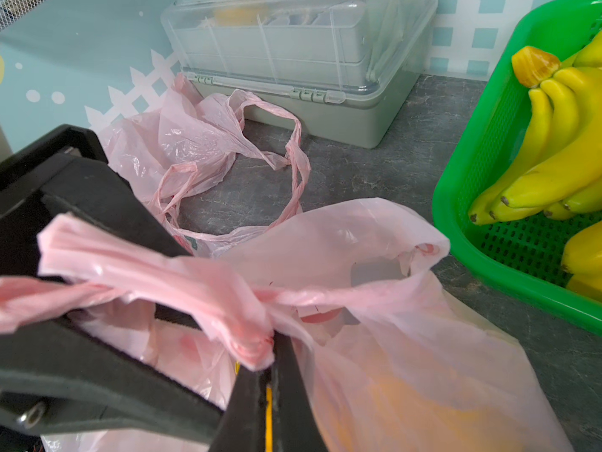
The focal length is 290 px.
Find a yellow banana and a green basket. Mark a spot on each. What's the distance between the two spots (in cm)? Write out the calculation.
Yellow banana: at (536, 136), depth: about 32.3 cm
Green basket: at (510, 254), depth: about 30.3 cm
Difference across the image: about 12.8 cm
Depth difference = 32.3 - 30.3 = 2.0 cm
Straight-line distance = sqrt(difference across the image^2 + depth difference^2) = sqrt(12.8^2 + 2.0^2) = 13.0 cm
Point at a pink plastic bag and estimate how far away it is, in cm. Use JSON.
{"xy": [173, 149], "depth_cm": 54.8}
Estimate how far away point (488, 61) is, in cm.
46.5
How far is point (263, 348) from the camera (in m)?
0.079
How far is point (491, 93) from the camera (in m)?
0.314
